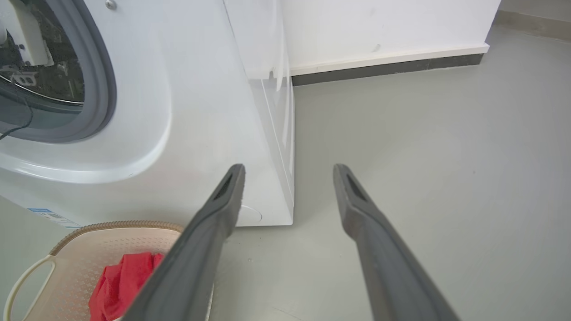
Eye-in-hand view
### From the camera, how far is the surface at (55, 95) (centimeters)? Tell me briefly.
The surface at (55, 95) lies at roughly 37.2 centimeters from the camera.

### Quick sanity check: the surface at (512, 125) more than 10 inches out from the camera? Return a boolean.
True

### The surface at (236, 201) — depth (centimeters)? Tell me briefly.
The surface at (236, 201) sits 9.4 centimeters from the camera.

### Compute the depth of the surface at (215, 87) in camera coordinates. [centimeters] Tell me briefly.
The camera sees the surface at (215, 87) at a depth of 22.5 centimeters.

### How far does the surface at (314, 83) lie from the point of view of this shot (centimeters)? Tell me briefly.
The range from the camera to the surface at (314, 83) is 86.9 centimeters.

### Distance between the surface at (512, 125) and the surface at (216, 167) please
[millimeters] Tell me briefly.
The 3D distance between the surface at (512, 125) and the surface at (216, 167) comes to 768 millimeters.

